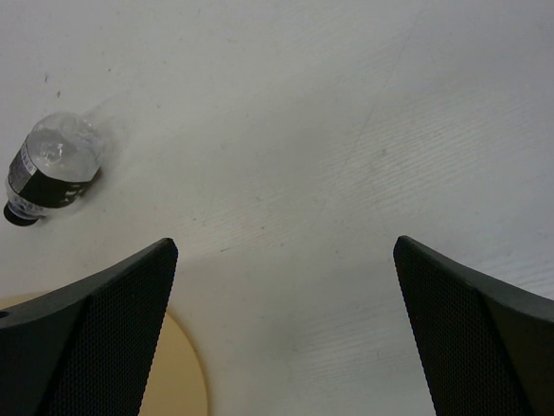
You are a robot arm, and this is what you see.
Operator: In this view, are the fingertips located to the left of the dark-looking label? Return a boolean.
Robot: false
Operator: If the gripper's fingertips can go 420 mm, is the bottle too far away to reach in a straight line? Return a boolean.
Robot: false
